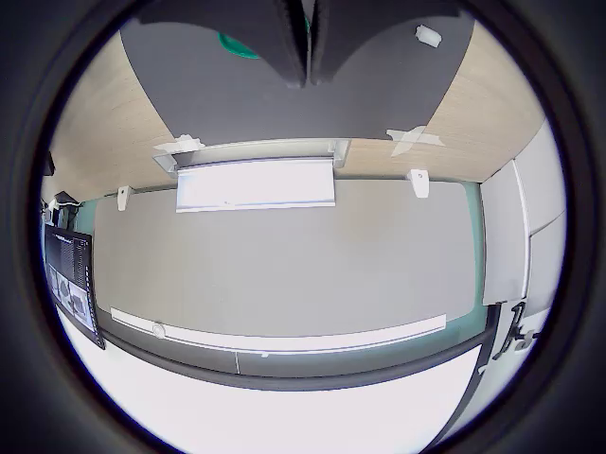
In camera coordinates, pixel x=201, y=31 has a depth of 16.0 centimetres.
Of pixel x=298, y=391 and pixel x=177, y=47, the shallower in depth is pixel x=177, y=47.
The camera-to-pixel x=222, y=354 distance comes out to 45.9 centimetres.
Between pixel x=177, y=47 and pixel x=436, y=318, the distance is 62.0 centimetres.
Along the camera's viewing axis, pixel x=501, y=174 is 44.0 centimetres out.
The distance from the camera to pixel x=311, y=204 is 48.9 centimetres.
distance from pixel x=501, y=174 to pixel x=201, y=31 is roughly 66.8 centimetres
